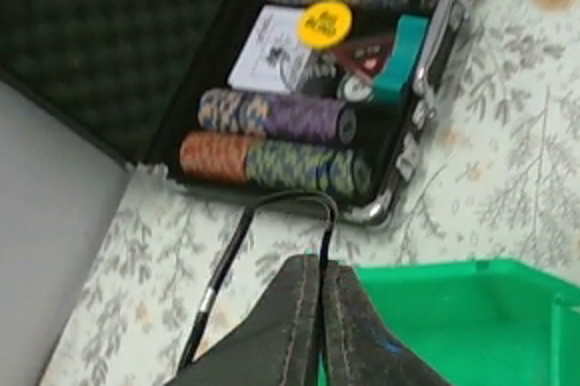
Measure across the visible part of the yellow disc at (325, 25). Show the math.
True span ≈ 4.8 cm
Edge pixels: (299, 25), (351, 25)
Span in pixels = 351 − 299 = 52 px
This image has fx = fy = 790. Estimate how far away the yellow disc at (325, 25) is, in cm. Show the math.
Depth = focal length × true span ÷ span in pixels = 790 × 4.8 ÷ 52 = 72.9 cm
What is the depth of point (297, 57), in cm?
68.8
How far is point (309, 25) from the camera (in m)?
0.697
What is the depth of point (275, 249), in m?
0.630
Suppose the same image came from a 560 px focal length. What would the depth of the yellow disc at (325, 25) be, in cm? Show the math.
Depth = focal length × true span ÷ span in pixels = 560 × 4.8 ÷ 52 = 51.7 cm
